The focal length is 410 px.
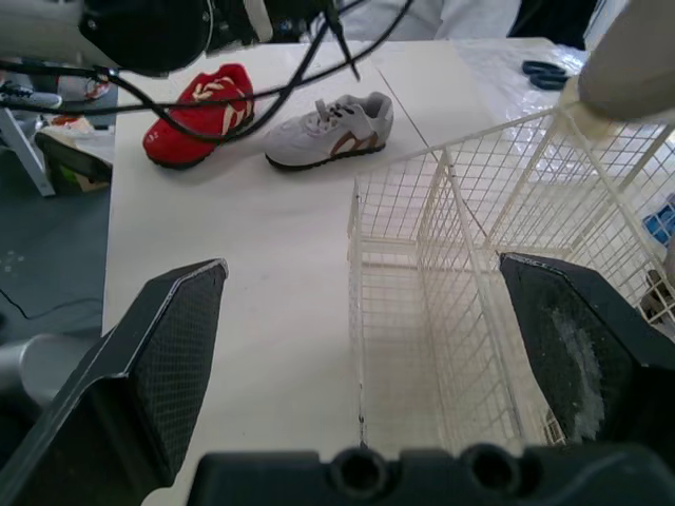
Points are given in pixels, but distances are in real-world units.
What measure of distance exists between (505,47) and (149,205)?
690 millimetres

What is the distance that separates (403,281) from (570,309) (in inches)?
12.99

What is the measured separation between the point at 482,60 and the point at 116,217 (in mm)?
638

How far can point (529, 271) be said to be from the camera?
0.283ft

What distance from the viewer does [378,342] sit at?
1.172 ft

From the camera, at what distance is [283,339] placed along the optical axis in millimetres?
350

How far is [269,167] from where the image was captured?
48.3 centimetres

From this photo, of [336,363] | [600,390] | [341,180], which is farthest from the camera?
[341,180]

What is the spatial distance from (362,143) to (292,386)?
289mm

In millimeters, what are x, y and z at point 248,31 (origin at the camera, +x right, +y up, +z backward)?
(-61, 150, -274)

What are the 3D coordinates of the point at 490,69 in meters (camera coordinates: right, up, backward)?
(0.258, 0.316, -0.695)

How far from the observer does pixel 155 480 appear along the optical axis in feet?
0.22

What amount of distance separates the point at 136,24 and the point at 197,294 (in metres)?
0.23

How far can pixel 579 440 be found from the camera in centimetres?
6.9

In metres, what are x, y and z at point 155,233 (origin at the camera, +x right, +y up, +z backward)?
(-0.184, 0.021, -0.411)

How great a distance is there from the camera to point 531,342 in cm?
8.6

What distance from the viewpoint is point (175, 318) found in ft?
0.24

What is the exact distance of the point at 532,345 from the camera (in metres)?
0.09

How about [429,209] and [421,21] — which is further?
[421,21]

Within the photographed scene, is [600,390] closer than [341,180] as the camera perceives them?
Yes

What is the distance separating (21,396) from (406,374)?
355 millimetres

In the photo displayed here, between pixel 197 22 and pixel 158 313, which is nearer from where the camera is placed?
pixel 158 313

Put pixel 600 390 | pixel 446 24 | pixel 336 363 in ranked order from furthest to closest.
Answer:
pixel 446 24, pixel 336 363, pixel 600 390
